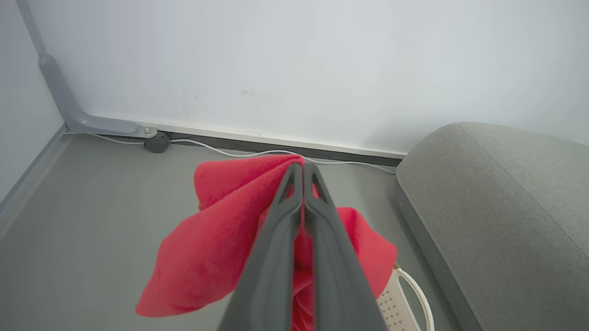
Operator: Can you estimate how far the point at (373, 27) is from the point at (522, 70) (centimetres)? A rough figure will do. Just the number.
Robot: 47
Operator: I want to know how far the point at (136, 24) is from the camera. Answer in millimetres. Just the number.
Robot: 383
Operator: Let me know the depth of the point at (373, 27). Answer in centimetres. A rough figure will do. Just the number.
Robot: 45
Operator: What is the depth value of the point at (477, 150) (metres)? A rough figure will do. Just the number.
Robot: 0.43
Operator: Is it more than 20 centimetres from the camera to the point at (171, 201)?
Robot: Yes
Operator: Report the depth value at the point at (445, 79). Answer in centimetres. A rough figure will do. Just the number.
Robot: 57
